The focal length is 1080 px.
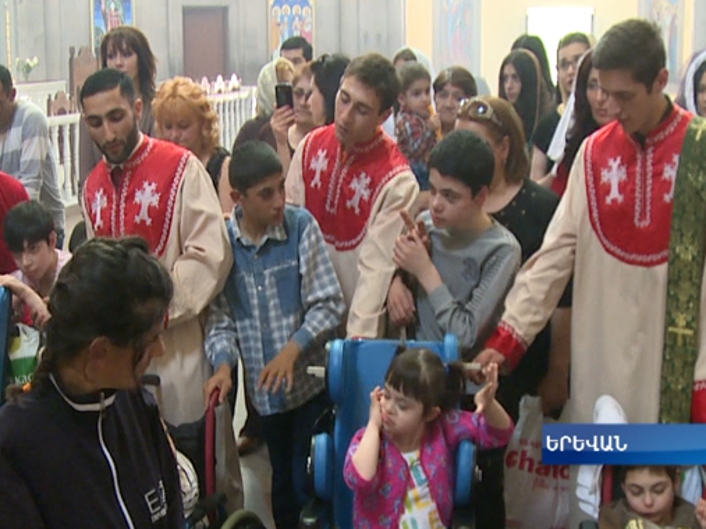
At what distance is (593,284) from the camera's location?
9.65 feet

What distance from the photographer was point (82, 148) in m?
4.87

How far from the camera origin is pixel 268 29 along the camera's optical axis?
13.5 metres

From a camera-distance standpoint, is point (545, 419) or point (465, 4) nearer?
point (545, 419)

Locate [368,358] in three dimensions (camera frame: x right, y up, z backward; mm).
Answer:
(41, -255, -2921)

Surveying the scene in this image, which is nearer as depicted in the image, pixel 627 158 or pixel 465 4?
pixel 627 158

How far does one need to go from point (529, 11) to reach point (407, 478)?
8.99 meters

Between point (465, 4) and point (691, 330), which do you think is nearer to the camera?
point (691, 330)

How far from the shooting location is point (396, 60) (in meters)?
6.07

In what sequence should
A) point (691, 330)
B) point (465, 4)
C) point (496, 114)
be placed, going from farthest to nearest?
1. point (465, 4)
2. point (496, 114)
3. point (691, 330)

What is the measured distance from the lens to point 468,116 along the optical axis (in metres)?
3.41

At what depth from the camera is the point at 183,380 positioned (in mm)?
3151

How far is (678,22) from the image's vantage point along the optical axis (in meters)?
9.28

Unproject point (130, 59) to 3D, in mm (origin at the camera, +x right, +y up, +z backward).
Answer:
(-965, 890, -4646)

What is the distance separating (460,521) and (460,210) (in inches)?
34.1

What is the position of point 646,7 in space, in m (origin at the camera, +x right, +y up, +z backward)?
(2.71, 2.37, -10.04)

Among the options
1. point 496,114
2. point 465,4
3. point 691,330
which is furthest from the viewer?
point 465,4

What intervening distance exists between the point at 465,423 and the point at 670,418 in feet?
1.84

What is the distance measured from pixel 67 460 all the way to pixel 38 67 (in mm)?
11690

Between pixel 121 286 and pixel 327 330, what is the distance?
148 centimetres

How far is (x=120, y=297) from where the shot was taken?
173 cm

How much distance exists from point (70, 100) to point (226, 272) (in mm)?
7985

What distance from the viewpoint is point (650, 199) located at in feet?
9.20
